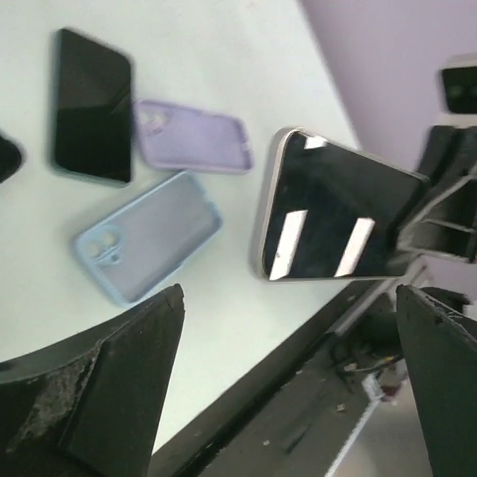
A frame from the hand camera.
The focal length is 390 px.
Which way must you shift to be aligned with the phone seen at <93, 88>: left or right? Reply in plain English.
I'm going with left.
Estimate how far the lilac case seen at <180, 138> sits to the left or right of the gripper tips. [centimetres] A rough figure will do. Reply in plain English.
Should be 12 cm to the left.
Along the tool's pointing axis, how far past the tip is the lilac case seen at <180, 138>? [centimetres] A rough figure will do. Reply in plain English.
I'd say 27 cm.
